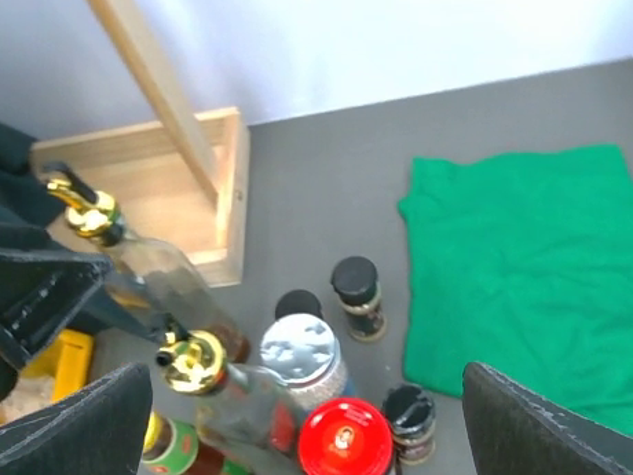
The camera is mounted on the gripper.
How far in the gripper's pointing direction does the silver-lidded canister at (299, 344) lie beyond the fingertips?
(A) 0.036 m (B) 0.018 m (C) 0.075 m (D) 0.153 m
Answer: D
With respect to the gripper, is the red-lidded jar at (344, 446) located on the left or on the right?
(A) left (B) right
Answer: B
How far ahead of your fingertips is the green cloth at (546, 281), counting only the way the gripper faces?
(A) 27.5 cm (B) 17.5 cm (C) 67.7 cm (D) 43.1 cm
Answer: A
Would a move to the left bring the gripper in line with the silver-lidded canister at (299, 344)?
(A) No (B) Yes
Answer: B
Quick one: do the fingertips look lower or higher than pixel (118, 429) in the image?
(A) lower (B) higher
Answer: B
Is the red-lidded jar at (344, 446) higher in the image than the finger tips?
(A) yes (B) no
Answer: B
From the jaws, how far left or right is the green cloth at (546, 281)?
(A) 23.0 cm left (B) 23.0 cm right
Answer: B
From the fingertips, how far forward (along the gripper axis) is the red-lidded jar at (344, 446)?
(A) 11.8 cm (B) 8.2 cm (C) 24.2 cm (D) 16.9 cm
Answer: B
